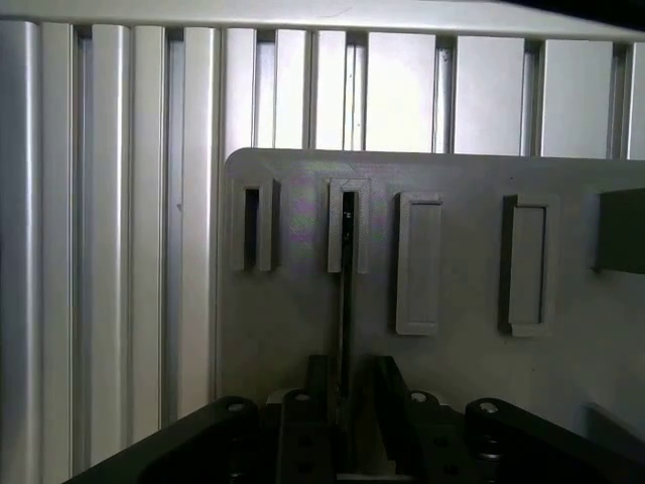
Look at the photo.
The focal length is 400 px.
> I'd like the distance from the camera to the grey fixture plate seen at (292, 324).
6.7 in
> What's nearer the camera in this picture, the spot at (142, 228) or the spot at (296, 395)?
The spot at (296, 395)
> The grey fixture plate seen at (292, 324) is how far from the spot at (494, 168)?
4.3 in
